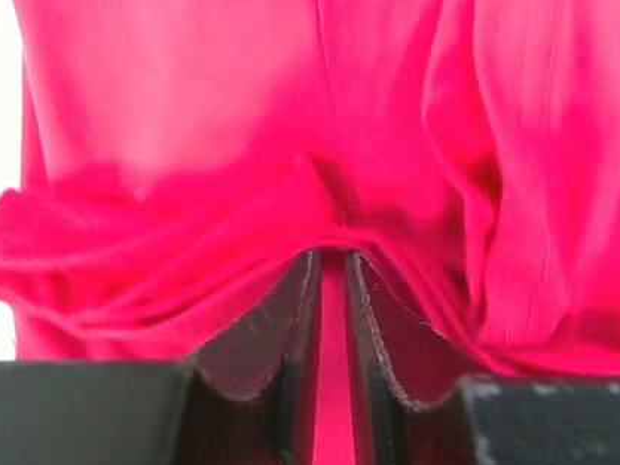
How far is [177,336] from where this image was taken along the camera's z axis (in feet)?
0.584

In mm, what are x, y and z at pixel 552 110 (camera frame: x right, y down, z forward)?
(59, -30, 139)

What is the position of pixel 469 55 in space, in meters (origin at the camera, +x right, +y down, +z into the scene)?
(0.039, -0.043, 0.140)

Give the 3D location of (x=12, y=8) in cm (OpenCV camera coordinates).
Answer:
(-8.9, -6.7, 17.3)

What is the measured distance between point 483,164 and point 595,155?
0.088 feet

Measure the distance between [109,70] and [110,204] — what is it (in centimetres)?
4.1

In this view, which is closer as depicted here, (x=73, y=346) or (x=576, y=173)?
(x=576, y=173)

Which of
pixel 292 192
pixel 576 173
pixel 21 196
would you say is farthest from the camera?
pixel 21 196

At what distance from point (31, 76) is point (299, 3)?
0.290ft

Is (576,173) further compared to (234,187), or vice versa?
(234,187)

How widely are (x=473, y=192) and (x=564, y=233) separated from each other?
26mm

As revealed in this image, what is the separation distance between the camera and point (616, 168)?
0.457 feet

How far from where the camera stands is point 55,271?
0.182 metres

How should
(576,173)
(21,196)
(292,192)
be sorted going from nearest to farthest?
(576,173) → (292,192) → (21,196)

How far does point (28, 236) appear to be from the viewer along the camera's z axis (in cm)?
18.2

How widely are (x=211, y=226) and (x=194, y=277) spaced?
1.6cm

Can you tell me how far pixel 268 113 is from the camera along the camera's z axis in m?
0.161

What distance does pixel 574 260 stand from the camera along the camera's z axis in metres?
0.148

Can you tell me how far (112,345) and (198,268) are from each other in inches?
1.58

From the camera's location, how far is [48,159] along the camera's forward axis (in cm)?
18.6

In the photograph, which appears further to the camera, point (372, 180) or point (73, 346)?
point (73, 346)

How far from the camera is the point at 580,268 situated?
149mm

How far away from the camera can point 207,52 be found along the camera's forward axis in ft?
0.531
